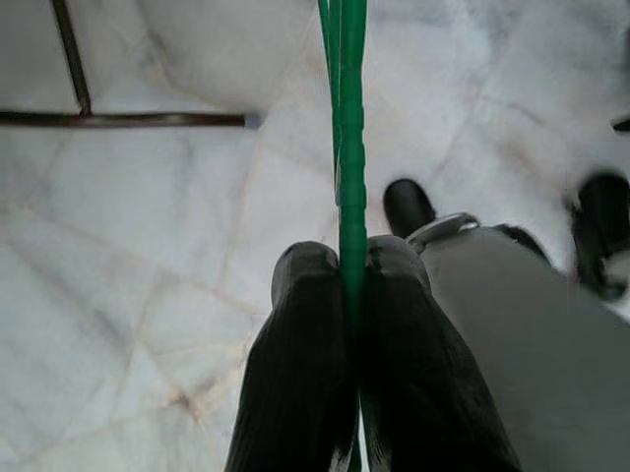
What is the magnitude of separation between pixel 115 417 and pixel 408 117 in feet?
2.498

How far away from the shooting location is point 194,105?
24.49 inches

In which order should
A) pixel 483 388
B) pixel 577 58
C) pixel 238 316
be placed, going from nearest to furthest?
pixel 483 388, pixel 577 58, pixel 238 316

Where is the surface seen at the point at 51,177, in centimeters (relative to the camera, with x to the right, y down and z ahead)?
(-46.2, -9.7, 67.7)

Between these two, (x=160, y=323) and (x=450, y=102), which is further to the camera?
(x=160, y=323)

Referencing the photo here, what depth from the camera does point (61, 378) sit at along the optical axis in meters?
0.759

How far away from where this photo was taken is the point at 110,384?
0.743m

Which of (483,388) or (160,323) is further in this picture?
(160,323)

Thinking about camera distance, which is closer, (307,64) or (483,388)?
(483,388)

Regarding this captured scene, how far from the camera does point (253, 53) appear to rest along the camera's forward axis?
598 millimetres

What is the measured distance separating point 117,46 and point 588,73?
2.300 feet

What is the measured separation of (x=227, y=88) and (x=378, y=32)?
24.0 centimetres

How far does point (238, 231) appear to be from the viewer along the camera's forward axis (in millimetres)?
650

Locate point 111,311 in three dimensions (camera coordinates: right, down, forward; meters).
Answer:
(-0.376, 0.139, 0.711)

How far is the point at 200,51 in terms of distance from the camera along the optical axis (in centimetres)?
60.7

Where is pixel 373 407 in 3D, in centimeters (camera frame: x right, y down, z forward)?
(0.9, 2.8, 6.4)

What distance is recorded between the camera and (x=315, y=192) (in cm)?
62.2

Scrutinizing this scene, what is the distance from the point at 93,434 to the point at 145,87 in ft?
2.188

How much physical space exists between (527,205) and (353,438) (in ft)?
2.010

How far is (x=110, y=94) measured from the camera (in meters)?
0.636

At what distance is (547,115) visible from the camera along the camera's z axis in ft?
1.862

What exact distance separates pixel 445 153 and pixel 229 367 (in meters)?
0.508

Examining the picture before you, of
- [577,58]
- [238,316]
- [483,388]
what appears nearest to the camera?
[483,388]
